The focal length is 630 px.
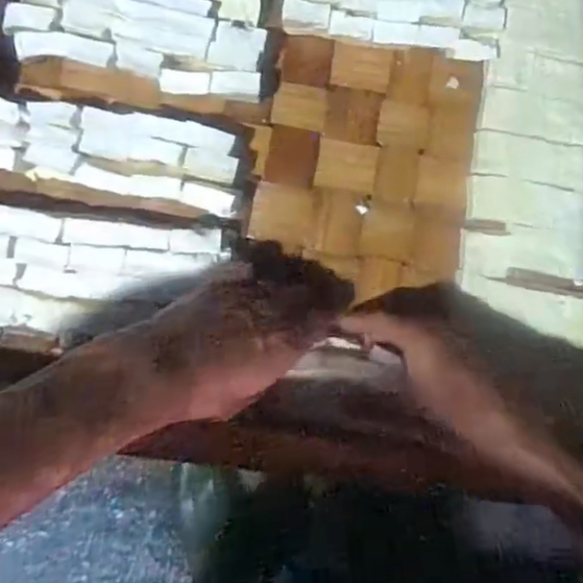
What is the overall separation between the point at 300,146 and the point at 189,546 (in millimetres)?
821

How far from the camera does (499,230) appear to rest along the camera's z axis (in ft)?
1.544

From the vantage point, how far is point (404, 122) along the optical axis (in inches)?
18.61

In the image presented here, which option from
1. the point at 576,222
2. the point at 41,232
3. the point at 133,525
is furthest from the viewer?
the point at 133,525

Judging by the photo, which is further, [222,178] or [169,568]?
[169,568]

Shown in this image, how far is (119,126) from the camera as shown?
426 millimetres

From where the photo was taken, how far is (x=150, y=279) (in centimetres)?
44.3

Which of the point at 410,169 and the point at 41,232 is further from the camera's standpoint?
the point at 410,169

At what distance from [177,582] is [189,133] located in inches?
35.63

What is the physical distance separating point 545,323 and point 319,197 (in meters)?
0.198

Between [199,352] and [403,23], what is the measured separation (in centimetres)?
28.1

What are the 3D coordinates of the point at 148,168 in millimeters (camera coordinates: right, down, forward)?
(-97, -88, 435)

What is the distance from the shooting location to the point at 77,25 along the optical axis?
425mm

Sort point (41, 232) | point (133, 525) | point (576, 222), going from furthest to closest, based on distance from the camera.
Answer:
1. point (133, 525)
2. point (576, 222)
3. point (41, 232)

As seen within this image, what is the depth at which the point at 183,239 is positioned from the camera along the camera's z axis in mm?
441

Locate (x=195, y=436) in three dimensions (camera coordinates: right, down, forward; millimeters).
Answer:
(-59, 88, 429)

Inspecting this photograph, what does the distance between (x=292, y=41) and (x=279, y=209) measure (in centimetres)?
13.1

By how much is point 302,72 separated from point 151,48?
113 millimetres

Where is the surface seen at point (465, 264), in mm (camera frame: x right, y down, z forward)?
(134, -23, 471)

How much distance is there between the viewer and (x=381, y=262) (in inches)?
18.74

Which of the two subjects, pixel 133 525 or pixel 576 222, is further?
pixel 133 525

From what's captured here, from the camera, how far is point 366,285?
1.554 ft

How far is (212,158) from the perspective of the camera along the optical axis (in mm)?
436
